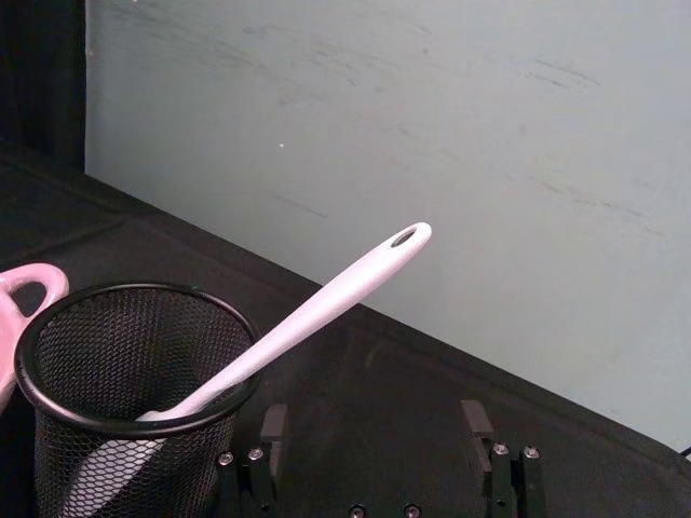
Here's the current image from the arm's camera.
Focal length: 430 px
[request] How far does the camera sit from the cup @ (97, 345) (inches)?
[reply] Around 7.6 inches.
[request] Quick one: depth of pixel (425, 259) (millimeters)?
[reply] Around 731 millimeters.
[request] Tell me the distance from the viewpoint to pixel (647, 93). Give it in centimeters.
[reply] Around 55.3 centimeters.
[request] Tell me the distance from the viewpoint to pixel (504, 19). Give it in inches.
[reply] Around 22.5 inches.
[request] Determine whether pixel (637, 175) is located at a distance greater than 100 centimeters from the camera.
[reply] No.
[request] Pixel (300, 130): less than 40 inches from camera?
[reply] Yes.
